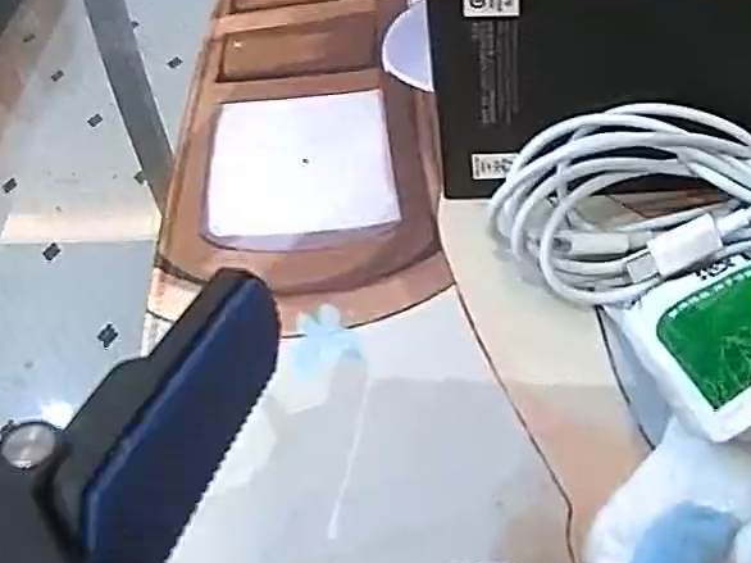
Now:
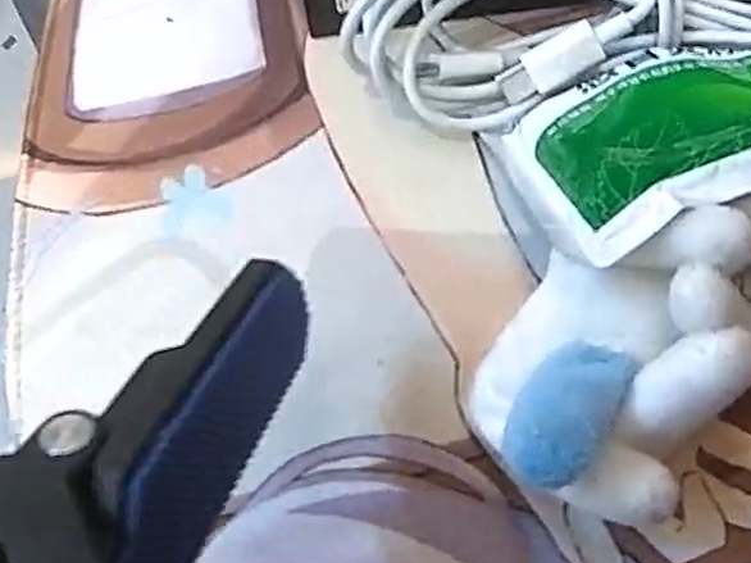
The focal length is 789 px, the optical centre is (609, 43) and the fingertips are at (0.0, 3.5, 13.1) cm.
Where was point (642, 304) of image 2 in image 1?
[746, 472]
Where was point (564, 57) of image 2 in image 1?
[687, 246]
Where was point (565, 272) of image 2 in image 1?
[681, 441]
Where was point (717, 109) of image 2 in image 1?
out of view
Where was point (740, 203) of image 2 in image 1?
out of view
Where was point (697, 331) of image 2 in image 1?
out of view
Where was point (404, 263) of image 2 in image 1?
[526, 416]
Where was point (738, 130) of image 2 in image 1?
out of view
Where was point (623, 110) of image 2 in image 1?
[739, 300]
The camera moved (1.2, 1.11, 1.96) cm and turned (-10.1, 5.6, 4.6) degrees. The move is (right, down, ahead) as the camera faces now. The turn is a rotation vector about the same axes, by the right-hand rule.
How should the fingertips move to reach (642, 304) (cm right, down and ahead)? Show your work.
Match in image 1: (746, 472)
Lens distortion: too large to triangulate
Depth ≈ 11.7 cm
Right of the camera = (x − centre x) × depth ÷ focal length = (642 − 609) × 11.7 ÷ 789 = 0.5 cm
Down from the camera = (y − centre y) × depth ÷ focal length = (304 − 43) × 11.7 ÷ 789 = 3.9 cm
Offset = (right, down, depth) − fingertips = (0.5, 3.9, 11.7) − (0.0, 3.5, 13.1) = (0.5, 0.4, -1.4) cm
Is that point where the fingertips would close? yes
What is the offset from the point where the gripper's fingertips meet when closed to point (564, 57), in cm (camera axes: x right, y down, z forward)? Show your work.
Match in image 1: (687, 246)
Lens distortion: small
Corrected for the turn = (687, 246) rotated by (10.1, -5.6, -4.6) degrees = (618, 98)
Shift in x = 618 − 564 = 54 px
Pixels from centre = 618 − 609 = 9 px
Depth = (focal length × move right − pixels from centre × move ahead) ÷ shift = (789 × 1.2 − 9 × 1.96) ÷ 54 = (946.8 − 17.64) ÷ 54 = 929.16 ÷ 54 = 17.2 cm
Right of the camera = (x − centre x) × depth ÷ focal length = (564 − 609) × 17.2 ÷ 789 = -1.0 cm
Down from the camera = (y − centre y) × depth ÷ focal length = (57 − 43) × 17.2 ÷ 789 = 0.3 cm
Offset = (right, down, depth) − fingertips = (-1.0, 0.3, 17.2) − (0.0, 3.5, 13.1) = (-1.0, -3.2, 4.1) cm
Is that point where the fingertips would close? no
